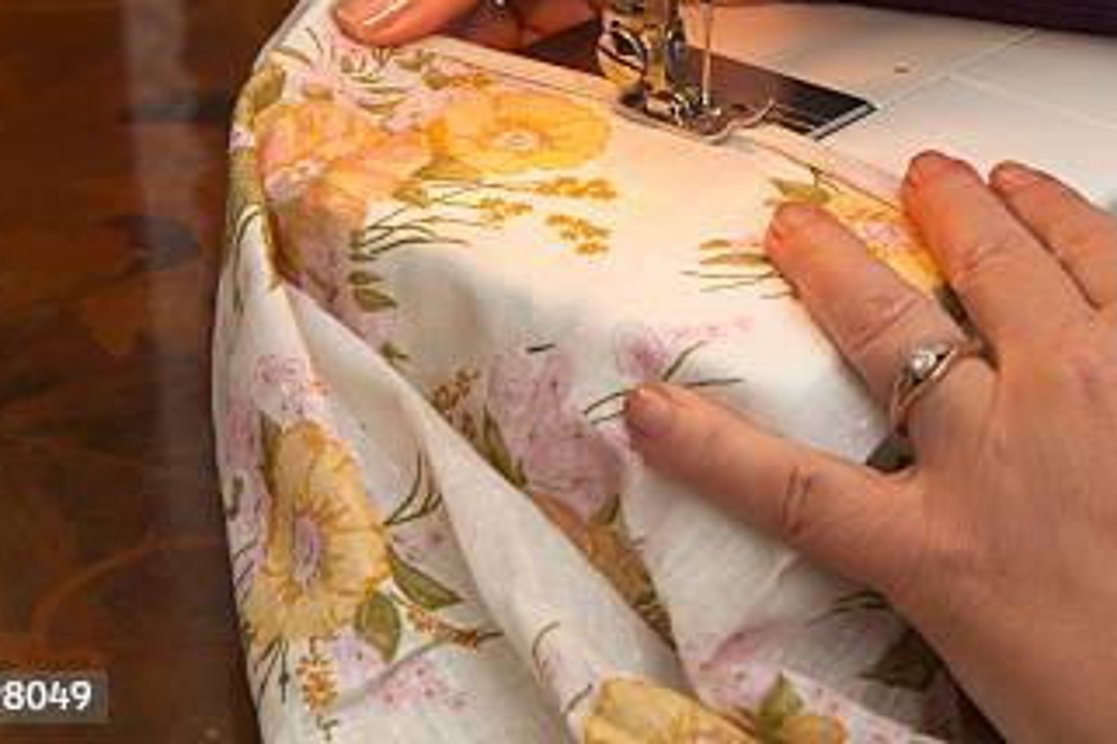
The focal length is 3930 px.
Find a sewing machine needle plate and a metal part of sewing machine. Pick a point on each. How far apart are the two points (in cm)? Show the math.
Sewing machine needle plate: pixel (732, 85), depth ≈ 96.5 cm
Metal part of sewing machine: pixel (662, 12), depth ≈ 93.3 cm
Difference in the image plane ≈ 2.3 cm
Depth difference = 96.5 - 93.3 = 3.2 cm
Distance = √(difference in the image plane² + depth difference²) = √(2.3² + 3.2²) = 3.9 cm
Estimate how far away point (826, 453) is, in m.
0.843
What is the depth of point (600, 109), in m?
0.947
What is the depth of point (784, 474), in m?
0.831
